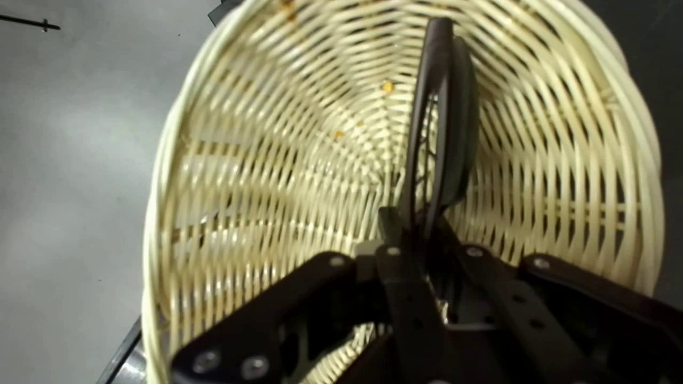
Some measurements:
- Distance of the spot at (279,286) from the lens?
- 10.6 centimetres
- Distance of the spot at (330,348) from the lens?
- 11.6 centimetres
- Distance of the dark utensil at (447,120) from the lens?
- 13.4 centimetres
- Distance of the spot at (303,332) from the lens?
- 10.0 centimetres
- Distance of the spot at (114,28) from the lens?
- 96.1 centimetres
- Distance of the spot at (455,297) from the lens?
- 12.8 centimetres
